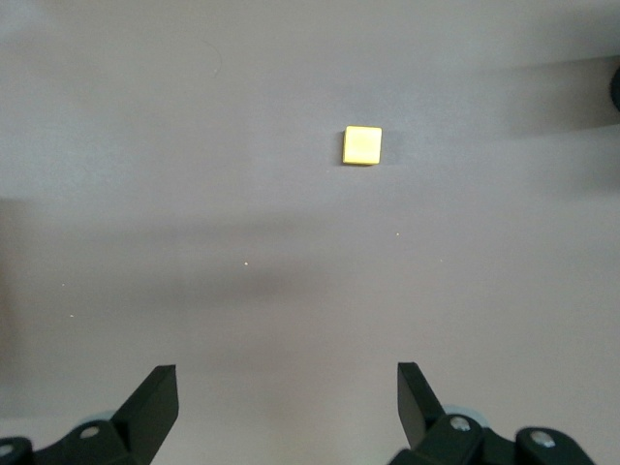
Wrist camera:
Input: From this photo, how wide is the block @ x=361, y=145? Don't use digits.
Output: two inches
